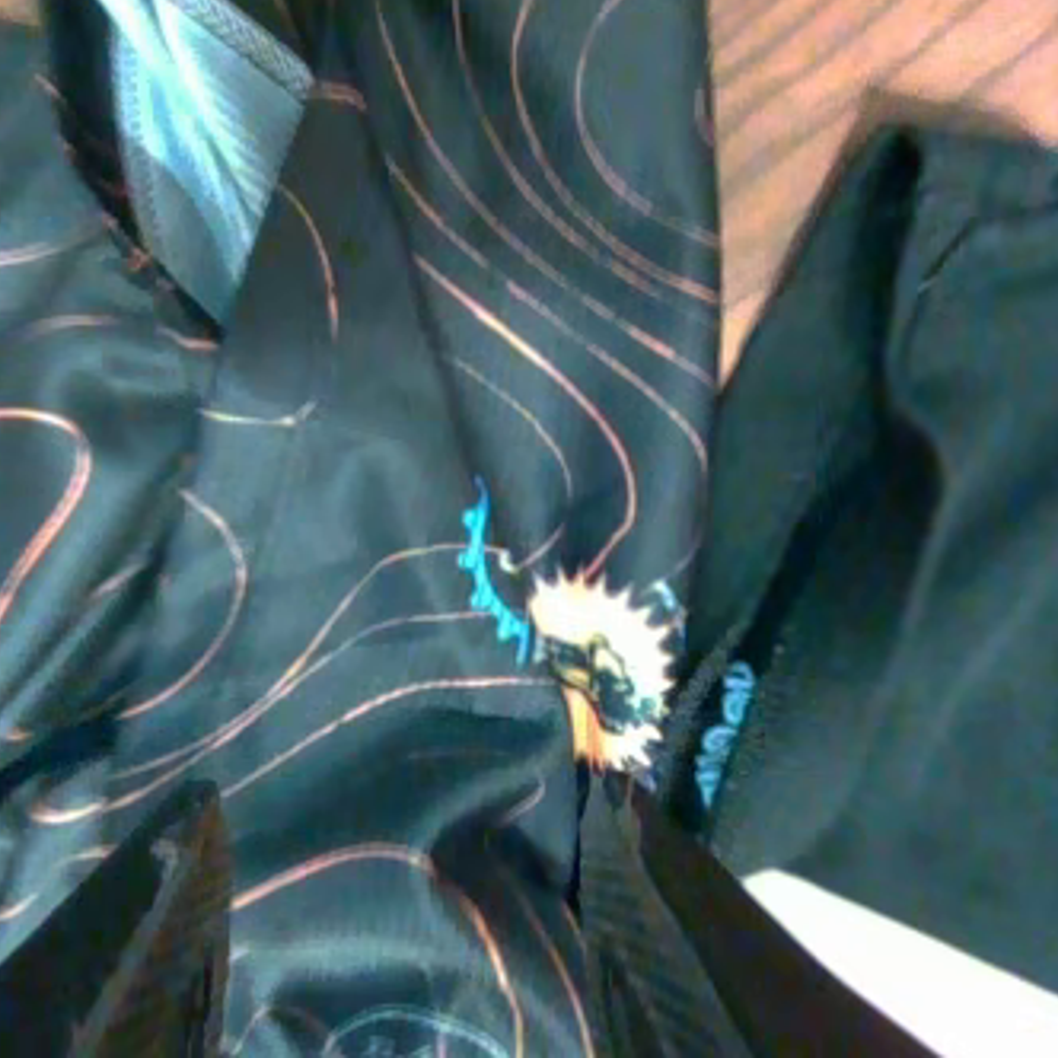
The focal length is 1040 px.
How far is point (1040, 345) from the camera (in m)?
0.192
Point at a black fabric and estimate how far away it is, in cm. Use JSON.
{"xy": [928, 568], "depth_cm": 18.1}
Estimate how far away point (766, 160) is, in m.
0.195
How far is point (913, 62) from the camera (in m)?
0.191
